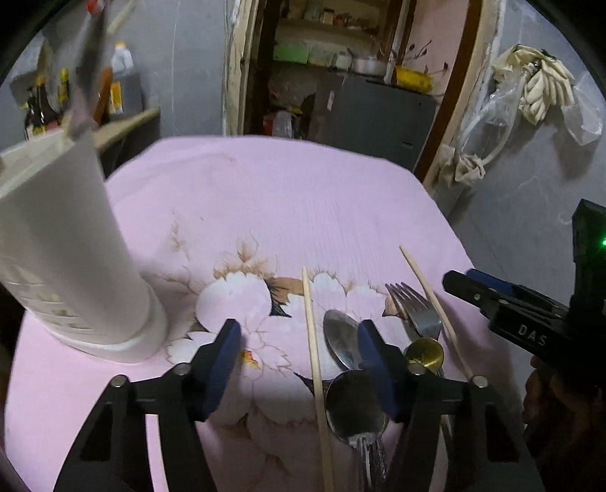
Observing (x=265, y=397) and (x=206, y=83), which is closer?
(x=265, y=397)

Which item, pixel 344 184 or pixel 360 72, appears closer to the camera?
pixel 344 184

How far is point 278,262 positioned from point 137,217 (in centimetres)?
14.4

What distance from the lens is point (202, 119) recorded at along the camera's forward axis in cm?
54.1

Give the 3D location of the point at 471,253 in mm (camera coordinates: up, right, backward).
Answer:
(36, 608, -659)

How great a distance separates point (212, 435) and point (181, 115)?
2.433 feet

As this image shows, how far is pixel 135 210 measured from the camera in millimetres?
185

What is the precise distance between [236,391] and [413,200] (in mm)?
316

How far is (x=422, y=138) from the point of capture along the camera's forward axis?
935 mm

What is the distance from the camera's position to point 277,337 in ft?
0.462

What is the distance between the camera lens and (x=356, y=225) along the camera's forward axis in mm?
230

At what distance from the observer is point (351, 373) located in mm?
113

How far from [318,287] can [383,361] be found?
0.095 metres

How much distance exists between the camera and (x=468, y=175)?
52.0 cm

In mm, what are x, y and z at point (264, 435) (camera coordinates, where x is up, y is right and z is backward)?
(-91, -18, -98)

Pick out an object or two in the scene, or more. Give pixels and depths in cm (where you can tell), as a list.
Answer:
- gold spoon (424,354): 13.5 cm
- wooden chopstick (313,348): 13.9 cm
- white utensil holder (64,250)
- pink cloth (273,189): 24.1 cm
- fork (415,312): 16.2 cm

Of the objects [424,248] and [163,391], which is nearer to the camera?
[163,391]

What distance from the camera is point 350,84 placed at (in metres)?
0.740
